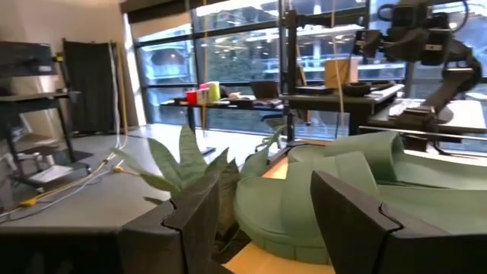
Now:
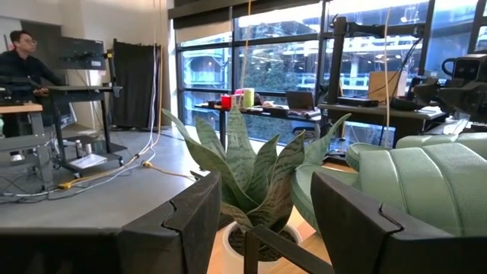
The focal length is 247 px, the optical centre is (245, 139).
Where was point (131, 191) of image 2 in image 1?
[103, 199]
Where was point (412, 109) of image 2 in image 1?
[362, 95]
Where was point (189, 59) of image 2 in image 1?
[150, 53]
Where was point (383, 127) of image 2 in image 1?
[338, 113]
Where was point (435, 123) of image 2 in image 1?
[384, 104]
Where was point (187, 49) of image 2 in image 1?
[146, 44]
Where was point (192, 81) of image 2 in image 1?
[156, 75]
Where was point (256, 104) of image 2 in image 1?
[222, 97]
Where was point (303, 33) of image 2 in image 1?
[263, 20]
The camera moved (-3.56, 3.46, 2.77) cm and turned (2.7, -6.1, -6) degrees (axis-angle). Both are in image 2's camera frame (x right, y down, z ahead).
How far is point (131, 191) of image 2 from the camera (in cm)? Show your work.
In image 1: (103, 199)
Lens distortion: small
With the camera's turn undone = (103, 199) rotated by (-2.7, 6.1, 6) degrees = (129, 195)
Shift in y = 195 - 191 = 4 px, too small to triangulate
Depth by eye ≈ 215.8 cm
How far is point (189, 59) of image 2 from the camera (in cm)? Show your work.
In image 1: (150, 53)
Lens distortion: small
With the camera's turn undone = (150, 53) rotated by (-2.7, 6.1, 6) degrees = (189, 61)
Shift in y = 61 - 59 = 2 px, too small to triangulate
Depth by eye ≈ 416.0 cm
